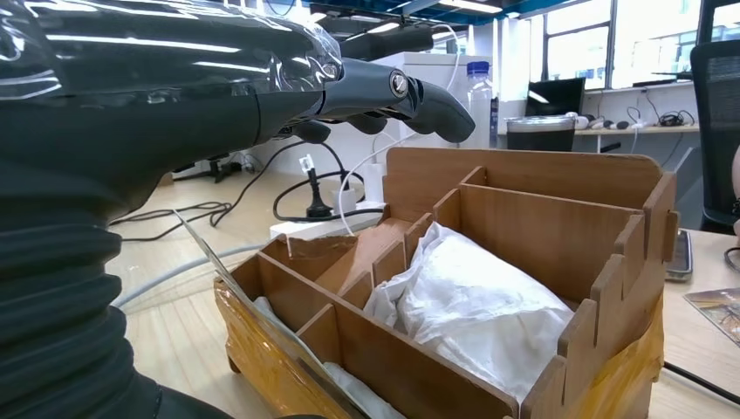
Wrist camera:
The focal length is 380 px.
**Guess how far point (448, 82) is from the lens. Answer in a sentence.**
Point (448, 82) sits about 21.1 inches away.

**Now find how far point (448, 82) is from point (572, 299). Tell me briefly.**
Around 16.5 inches.

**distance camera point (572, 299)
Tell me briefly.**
7.0 inches.

